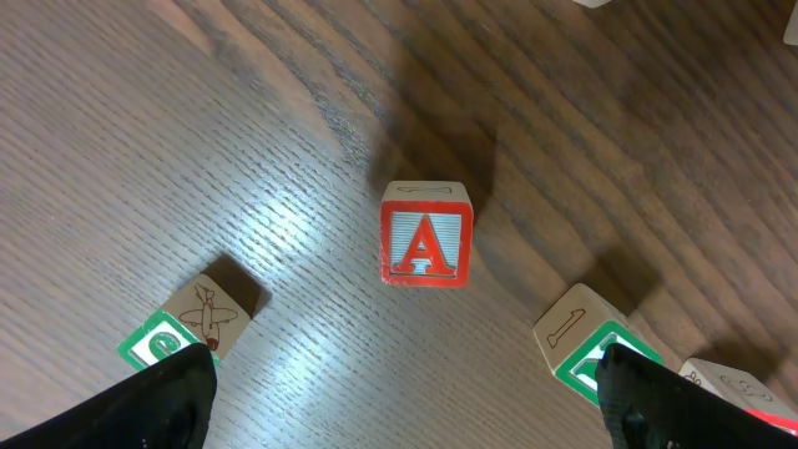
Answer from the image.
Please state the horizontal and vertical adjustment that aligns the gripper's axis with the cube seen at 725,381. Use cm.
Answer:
right 13.2 / down 5.6
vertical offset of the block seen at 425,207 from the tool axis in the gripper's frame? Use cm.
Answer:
up 2.0
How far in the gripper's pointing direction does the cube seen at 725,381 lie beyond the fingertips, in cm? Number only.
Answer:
4.8
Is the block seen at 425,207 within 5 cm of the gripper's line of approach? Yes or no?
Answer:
Yes
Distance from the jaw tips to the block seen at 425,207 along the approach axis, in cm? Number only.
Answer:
4.8
